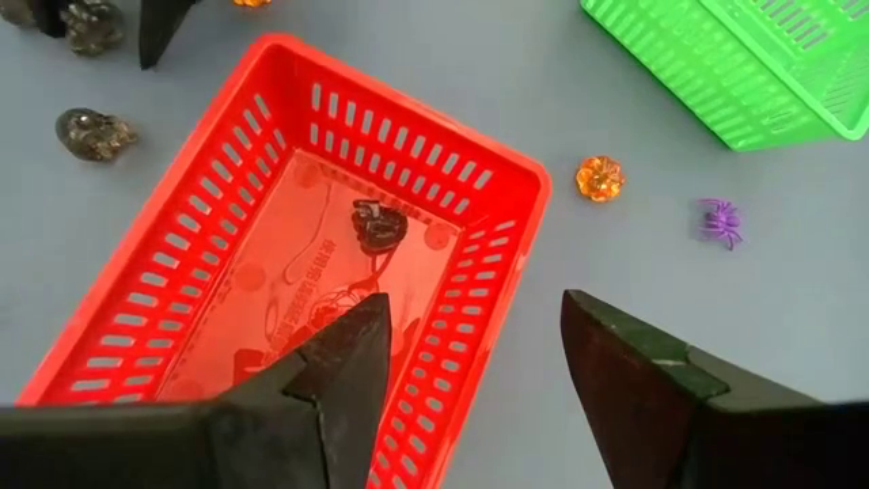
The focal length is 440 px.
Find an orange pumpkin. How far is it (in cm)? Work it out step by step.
Pixel: (599, 177)
Edge pixels: (577, 169), (621, 187)
Apparent size = √((621 − 577)² + (187 − 169)²) = 48 px
Physical size ≈ 2.4 cm
Depth = focal length × physical size / apparent size = 440 × 2.4 / 48 = 22.0 cm
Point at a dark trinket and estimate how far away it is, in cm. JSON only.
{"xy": [378, 223], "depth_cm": 18.9}
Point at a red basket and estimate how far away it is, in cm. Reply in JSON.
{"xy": [272, 258], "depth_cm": 18.5}
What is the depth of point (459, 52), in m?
0.228
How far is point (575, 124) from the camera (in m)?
0.235
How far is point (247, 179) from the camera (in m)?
0.170
